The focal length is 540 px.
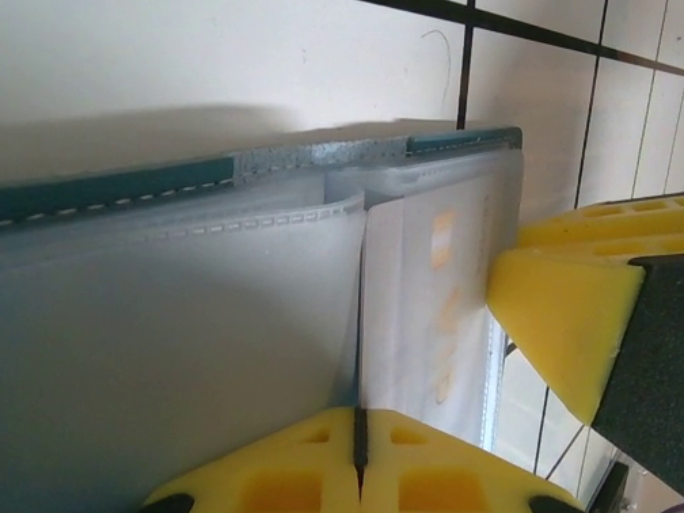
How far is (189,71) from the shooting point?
0.221 feet

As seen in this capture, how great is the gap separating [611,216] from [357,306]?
0.09 m

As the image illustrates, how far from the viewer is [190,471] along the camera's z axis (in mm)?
71

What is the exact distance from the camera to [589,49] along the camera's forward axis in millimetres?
180

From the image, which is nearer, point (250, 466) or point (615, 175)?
point (250, 466)

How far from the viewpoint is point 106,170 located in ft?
0.20

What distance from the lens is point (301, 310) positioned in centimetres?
8.0

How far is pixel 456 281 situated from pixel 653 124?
23.5cm

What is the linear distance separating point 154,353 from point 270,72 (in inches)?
1.66

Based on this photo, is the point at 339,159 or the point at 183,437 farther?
the point at 339,159

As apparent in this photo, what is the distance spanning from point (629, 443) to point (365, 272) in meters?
0.07

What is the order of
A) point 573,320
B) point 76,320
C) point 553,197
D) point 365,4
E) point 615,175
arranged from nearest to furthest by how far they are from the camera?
1. point 76,320
2. point 365,4
3. point 573,320
4. point 553,197
5. point 615,175

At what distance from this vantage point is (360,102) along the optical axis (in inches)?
3.69

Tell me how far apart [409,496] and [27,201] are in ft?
0.19

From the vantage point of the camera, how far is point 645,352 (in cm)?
10.2

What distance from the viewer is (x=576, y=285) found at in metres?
0.11

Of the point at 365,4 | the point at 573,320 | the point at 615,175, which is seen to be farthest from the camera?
the point at 615,175

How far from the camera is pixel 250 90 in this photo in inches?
2.96

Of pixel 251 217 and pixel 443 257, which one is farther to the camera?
pixel 443 257

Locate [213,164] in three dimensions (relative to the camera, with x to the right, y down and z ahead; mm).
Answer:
(-17, -12, 70)

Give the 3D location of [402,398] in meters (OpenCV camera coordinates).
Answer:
(0.012, 0.028, 0.109)

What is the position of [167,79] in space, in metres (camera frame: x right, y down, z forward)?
(-0.021, -0.022, 0.065)

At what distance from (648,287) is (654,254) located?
1.5cm
